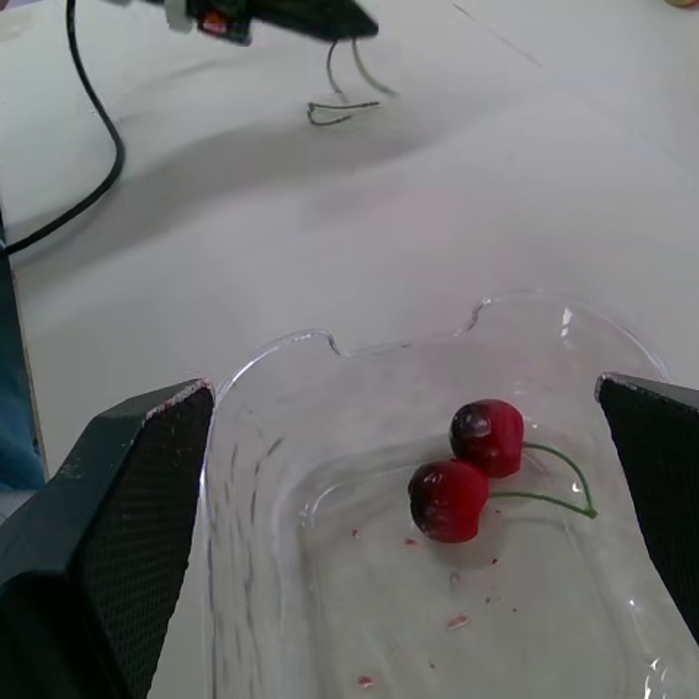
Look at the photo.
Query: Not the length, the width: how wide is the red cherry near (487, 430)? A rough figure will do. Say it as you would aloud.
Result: three centimetres
